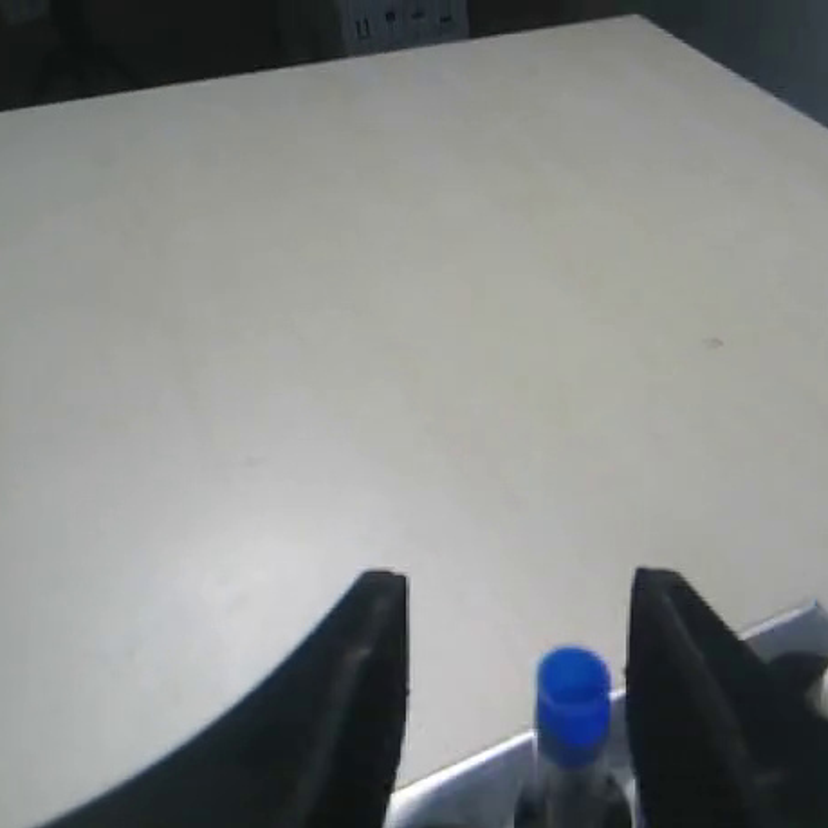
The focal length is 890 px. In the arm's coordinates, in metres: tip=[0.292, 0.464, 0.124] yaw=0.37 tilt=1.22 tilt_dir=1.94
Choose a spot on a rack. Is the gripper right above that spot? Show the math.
Rack: at (475, 767)
Going straight down, the gripper lands at: (517, 821)
Gap right in the picture ≈ -0.008 m
Gap up in the picture ≈ 0.010 m
Picture right, in the arm's axes = (cos(yaw), sin(yaw)) = (cos(0.37), sin(0.37)) = (0.932, 0.362)
Picture up, in the arm's axes = (-sin(yaw), cos(yaw)) = (-0.362, 0.932)
Move = gap right · picture right + gap up · picture up = -0.008 · (0.932, 0.362) + 0.010 · (-0.362, 0.932) = (-0.011, 0.006) m
Target = tip + move = (0.292, 0.464) + (-0.011, 0.006) = (0.281, 0.470) m
Distance to move = √((-0.011)² + 0.006²) = 0.013 m
Lined up (within 0.02 m)? 0.013 < 0.02, so yes
